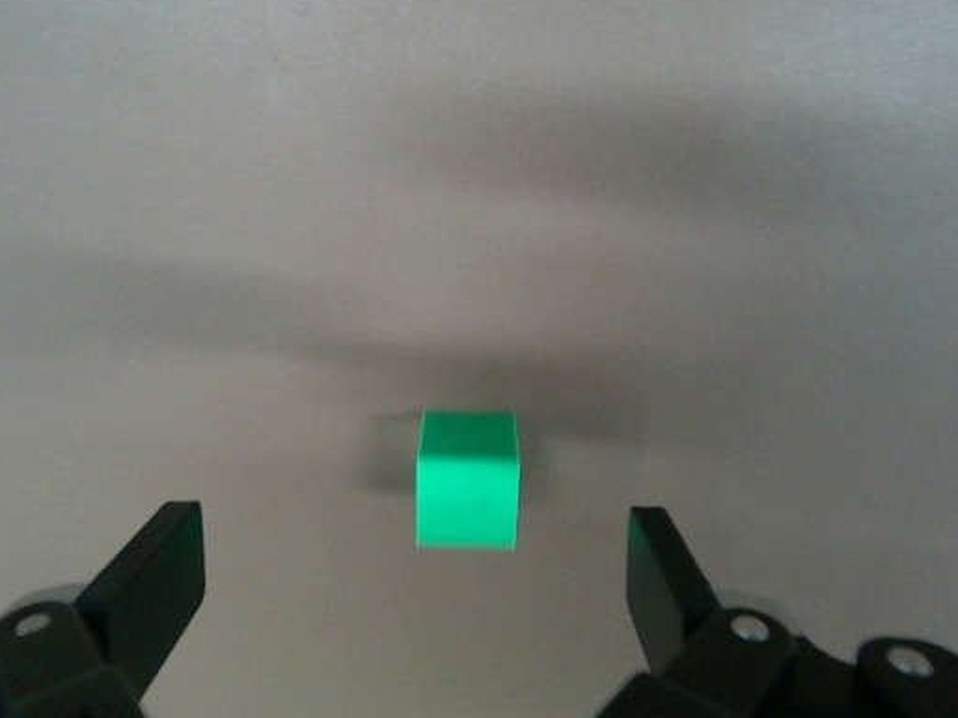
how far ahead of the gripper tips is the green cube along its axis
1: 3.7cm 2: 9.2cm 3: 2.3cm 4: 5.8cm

4

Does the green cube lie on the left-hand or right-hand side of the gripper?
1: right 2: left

1

